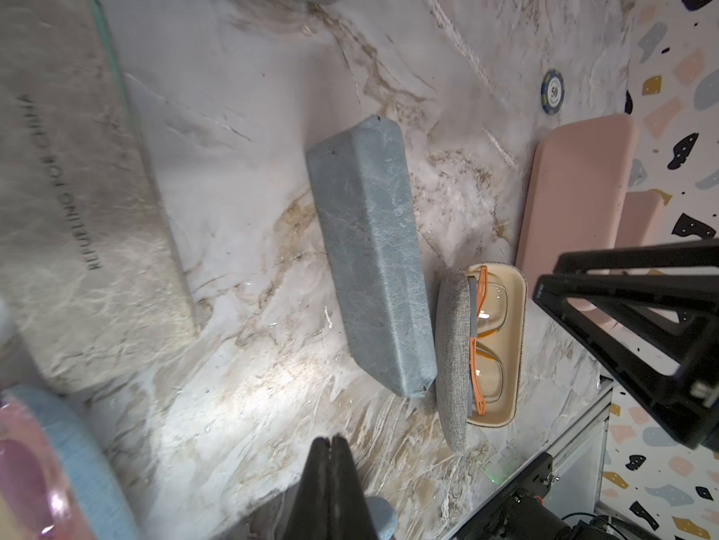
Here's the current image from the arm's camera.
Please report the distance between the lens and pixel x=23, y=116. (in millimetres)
107
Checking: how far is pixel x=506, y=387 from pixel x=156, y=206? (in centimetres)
32.2
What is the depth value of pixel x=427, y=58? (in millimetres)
247
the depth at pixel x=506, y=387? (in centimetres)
30.6
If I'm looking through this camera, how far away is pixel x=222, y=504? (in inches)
8.0
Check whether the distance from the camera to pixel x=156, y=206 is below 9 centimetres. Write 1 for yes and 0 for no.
0
